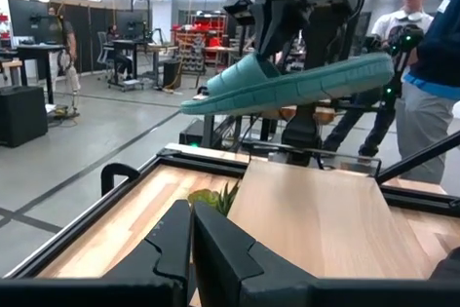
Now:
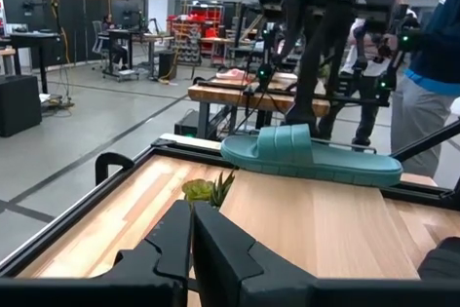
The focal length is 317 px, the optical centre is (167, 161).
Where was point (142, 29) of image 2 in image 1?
[146, 39]
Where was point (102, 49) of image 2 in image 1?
[107, 59]
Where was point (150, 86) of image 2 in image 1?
[155, 95]
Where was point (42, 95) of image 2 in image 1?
[48, 106]
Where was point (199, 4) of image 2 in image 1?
[203, 14]
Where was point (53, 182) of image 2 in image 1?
[58, 192]
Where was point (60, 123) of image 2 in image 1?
[66, 133]
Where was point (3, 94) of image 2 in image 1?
[10, 104]
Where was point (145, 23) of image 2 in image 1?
[149, 34]
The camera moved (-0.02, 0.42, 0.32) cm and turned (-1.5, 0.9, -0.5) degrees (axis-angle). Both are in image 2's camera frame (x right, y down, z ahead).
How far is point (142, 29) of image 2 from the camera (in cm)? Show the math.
Same point in image 1: (146, 39)
Lens distortion: small
Without the rotation = (146, 39) rotated by (1.5, -0.9, 0.5) degrees = (142, 29)
Parallax in x = 142 - 142 = 0 px, too small to triangulate
Depth: about 565.7 cm
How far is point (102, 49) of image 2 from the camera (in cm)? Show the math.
Same point in image 1: (107, 59)
Lens distortion: small
Without the rotation = (107, 59) rotated by (1.5, -0.9, 0.5) degrees = (102, 49)
Parallax in x = 102 - 102 = 0 px, too small to triangulate
Depth: about 583.1 cm
